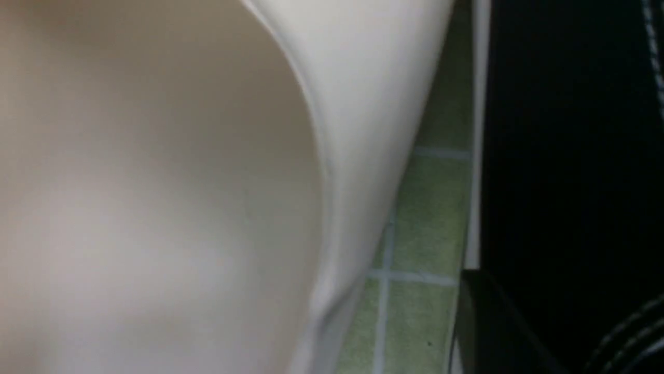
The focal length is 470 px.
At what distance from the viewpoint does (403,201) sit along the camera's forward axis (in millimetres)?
151

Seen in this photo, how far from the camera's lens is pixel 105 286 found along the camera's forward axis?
0.143m

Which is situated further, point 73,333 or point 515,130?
point 73,333

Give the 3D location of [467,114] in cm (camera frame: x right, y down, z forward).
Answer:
(4.2, -2.4, 14.6)

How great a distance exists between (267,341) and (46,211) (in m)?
0.073

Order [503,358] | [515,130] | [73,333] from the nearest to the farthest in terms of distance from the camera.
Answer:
[503,358]
[515,130]
[73,333]

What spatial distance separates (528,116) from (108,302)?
0.431 feet

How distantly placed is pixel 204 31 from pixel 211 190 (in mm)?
43

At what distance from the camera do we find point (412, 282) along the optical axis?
0.506ft

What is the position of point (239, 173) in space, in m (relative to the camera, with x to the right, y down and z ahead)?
(-0.027, -0.005, 0.134)

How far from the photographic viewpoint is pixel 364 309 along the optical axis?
15.5 centimetres

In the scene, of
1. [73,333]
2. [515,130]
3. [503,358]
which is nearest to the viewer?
[503,358]

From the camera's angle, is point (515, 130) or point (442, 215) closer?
point (515, 130)

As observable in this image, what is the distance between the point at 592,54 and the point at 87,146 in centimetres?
13.8

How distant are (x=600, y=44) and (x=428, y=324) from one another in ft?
0.315

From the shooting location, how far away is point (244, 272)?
0.138 meters

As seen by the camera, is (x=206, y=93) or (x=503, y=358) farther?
(x=206, y=93)

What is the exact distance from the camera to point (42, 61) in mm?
121

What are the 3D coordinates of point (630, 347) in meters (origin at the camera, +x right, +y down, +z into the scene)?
(0.062, 0.033, 0.098)

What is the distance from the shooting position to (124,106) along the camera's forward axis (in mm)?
131

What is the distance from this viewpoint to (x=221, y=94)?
0.425 ft

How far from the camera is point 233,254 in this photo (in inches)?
5.48
